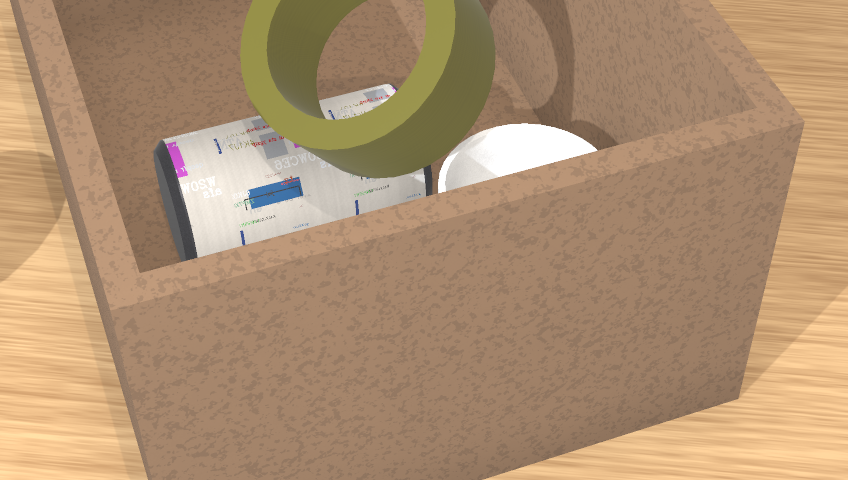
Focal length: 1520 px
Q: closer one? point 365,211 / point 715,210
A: Point 715,210.
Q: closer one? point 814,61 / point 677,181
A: Point 677,181.
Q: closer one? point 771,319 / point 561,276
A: Point 561,276.
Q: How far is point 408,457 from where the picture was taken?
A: 62.4 centimetres.
